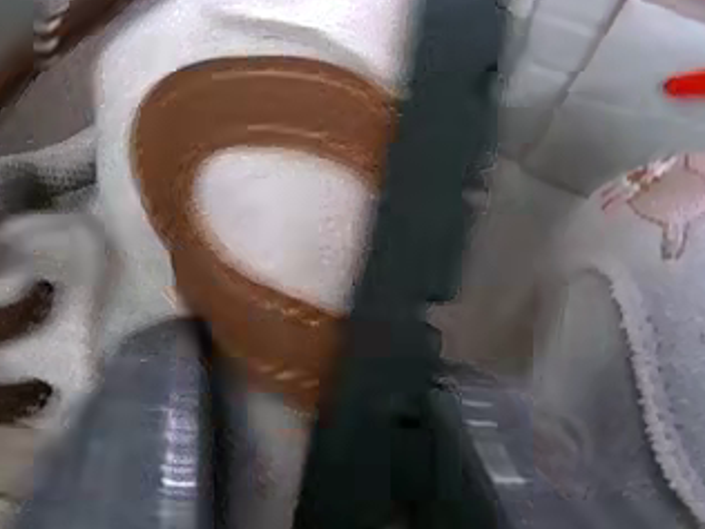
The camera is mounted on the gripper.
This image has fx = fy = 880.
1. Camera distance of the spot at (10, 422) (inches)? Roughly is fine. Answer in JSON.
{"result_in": 4}
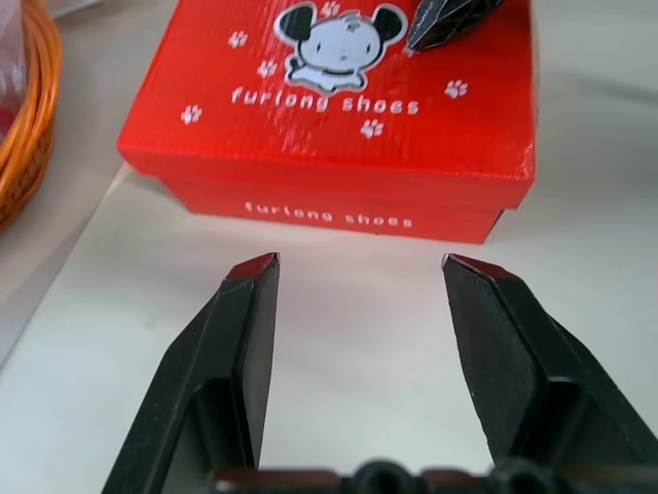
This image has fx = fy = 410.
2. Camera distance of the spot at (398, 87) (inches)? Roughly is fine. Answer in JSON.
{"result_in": 7}
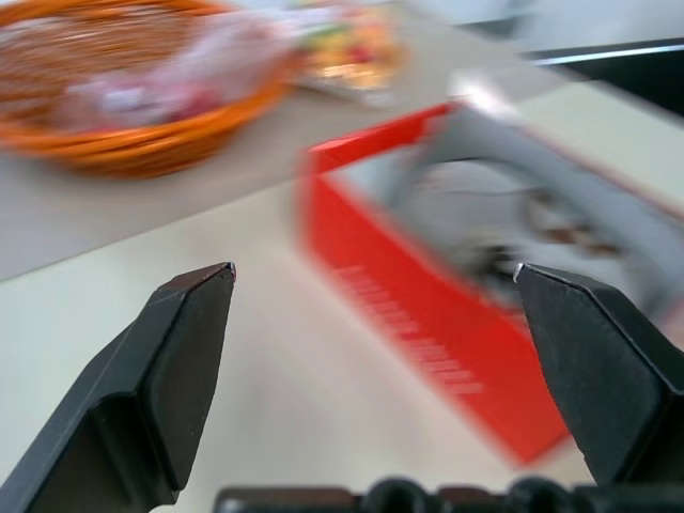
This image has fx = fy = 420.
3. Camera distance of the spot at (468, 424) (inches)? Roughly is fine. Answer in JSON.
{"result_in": 8}
